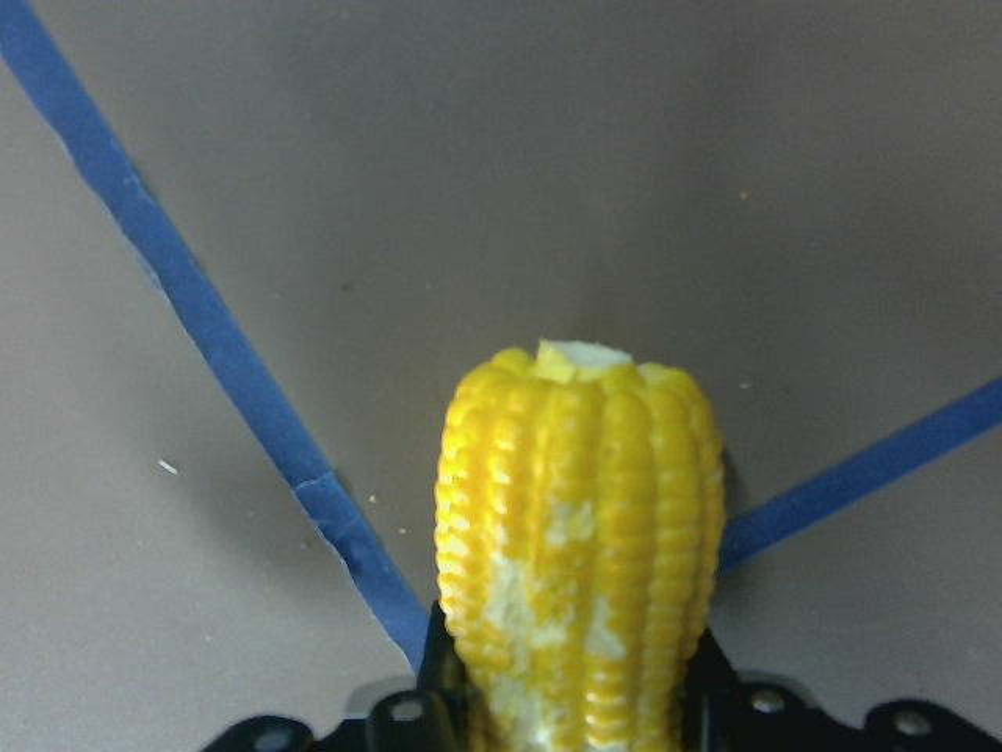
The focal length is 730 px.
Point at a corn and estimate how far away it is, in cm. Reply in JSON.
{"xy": [580, 489], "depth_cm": 11.0}
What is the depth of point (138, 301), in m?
0.15
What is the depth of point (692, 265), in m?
0.15
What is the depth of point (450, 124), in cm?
14.5
